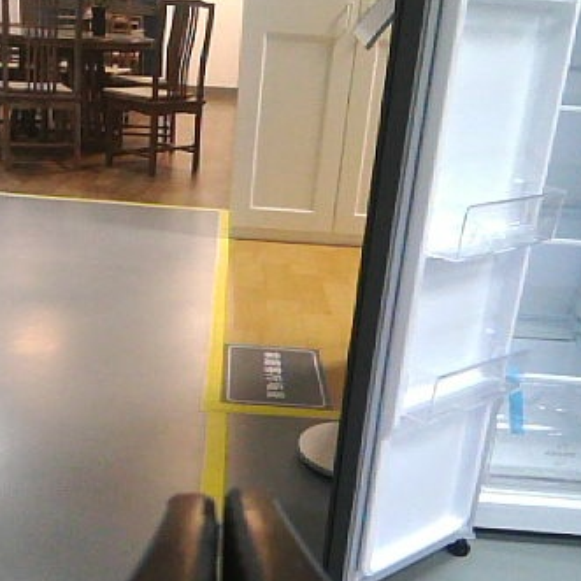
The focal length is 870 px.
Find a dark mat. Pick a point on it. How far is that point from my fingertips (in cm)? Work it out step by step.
Where the fingertips would meet: at (219, 564), depth ≈ 12.0 cm
Dark mat: at (274, 380), depth ≈ 248.2 cm
Ahead = object depth - fingertip depth = 248.2 - 12.0 = 236.2 cm
Right of the fingertips ≈ 16.4 cm
Down from the fingertips ≈ 6.2 cm
Distance = sqrt(ahead^2 + right^2 + down^2) = sqrt(236.2^2 + 16.4^2 + 6.2^2) = 236.8 cm
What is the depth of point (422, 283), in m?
1.325
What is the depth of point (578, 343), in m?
2.014
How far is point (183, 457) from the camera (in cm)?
202.5
